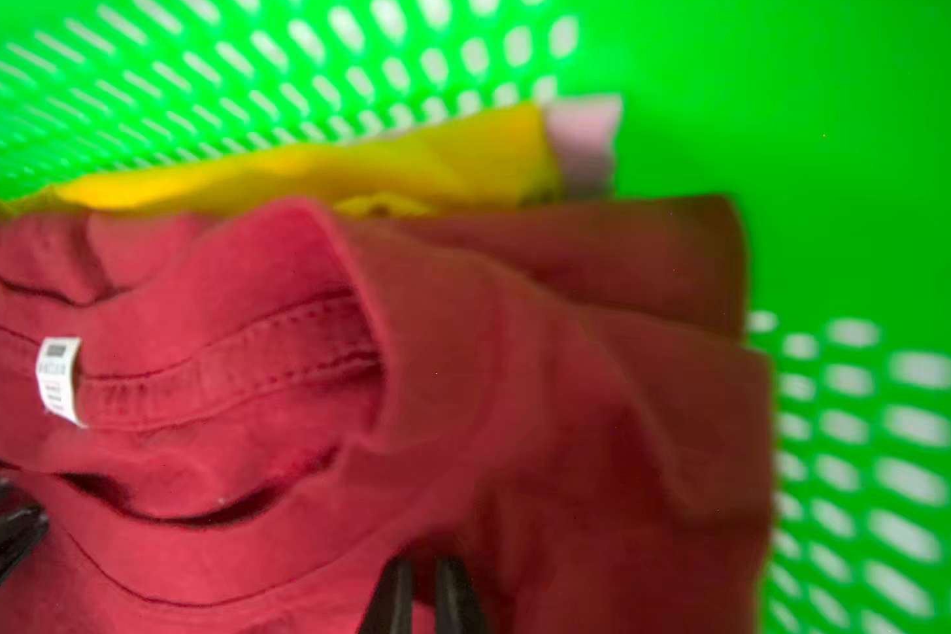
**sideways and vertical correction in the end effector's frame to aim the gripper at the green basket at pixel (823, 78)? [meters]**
You'd move 0.057 meters right and 0.090 meters up.

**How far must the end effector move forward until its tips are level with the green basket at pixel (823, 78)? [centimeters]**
The green basket at pixel (823, 78): 0.8 centimeters.

